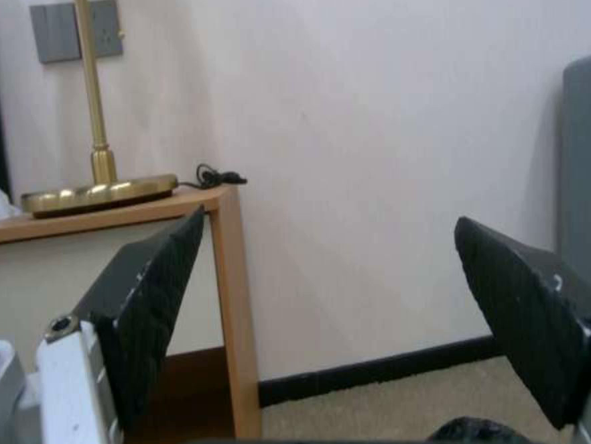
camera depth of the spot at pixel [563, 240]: 83.3 centimetres
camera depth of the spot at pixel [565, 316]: 7.9 centimetres
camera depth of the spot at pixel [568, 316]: 7.8 centimetres
